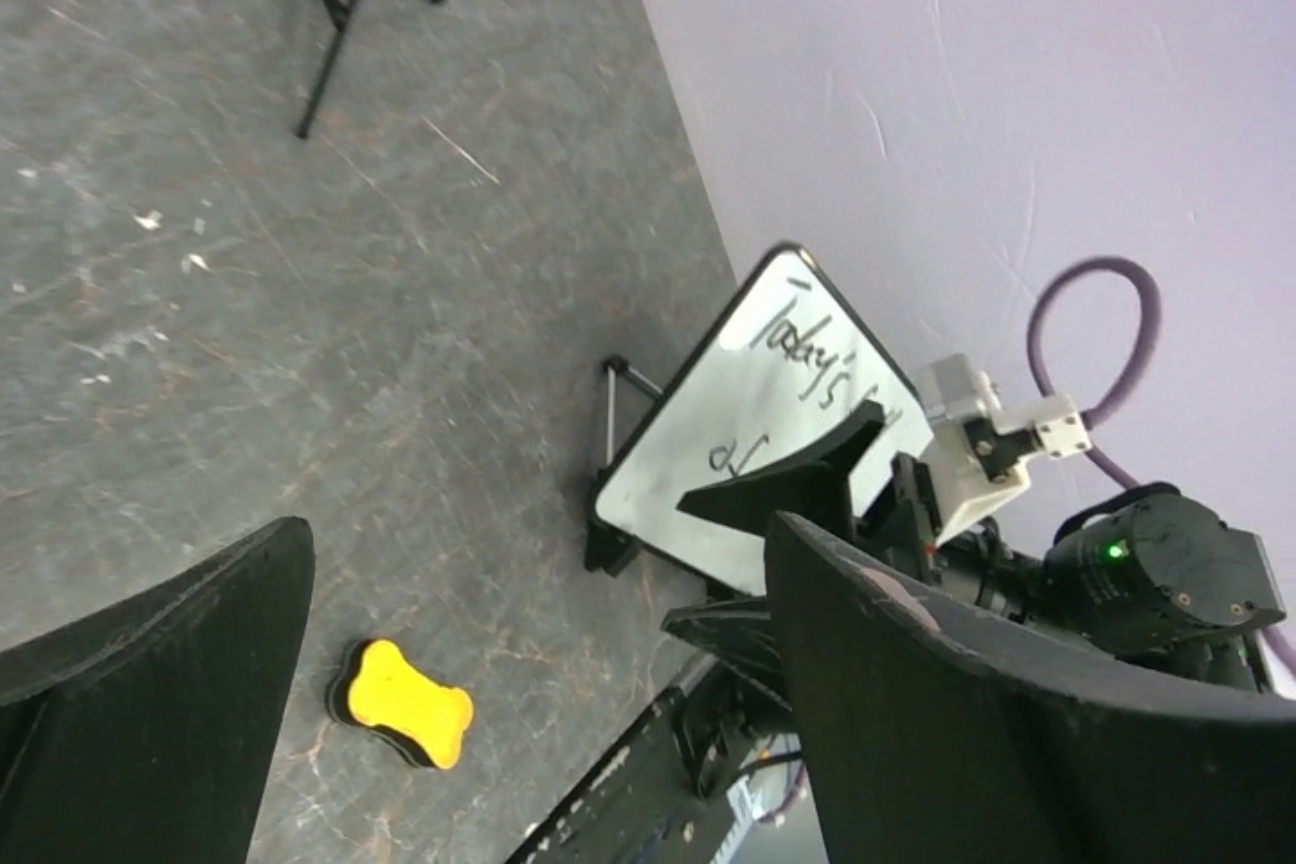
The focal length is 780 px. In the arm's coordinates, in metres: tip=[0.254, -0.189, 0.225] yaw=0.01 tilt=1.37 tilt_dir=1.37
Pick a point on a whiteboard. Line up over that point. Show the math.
Whiteboard: at (783, 368)
Where the gripper would land: (110, 640)
Error right in the picture: about 0.333 m
Error up in the picture: about 0.196 m
Picture right, in the arm's axes = (cos(yaw), sin(yaw)) = (cos(0.01), sin(0.01)) = (1.000, 0.010)
Picture up, in the arm's axes = (-sin(yaw), cos(yaw)) = (-0.010, 1.000)
Move = error right * picture right + error up * picture up = 0.333 * (1.000, 0.010) + 0.196 * (-0.010, 1.000) = (0.331, 0.199) m
Goal = tip + move = (0.254, -0.189) + (0.331, 0.199) = (0.585, 0.010) m
Length of the move = sqrt(0.331^2 + 0.199^2) = 0.386 m
Lined up already (within 0.02 m)? 0.386 >= 0.02, so no
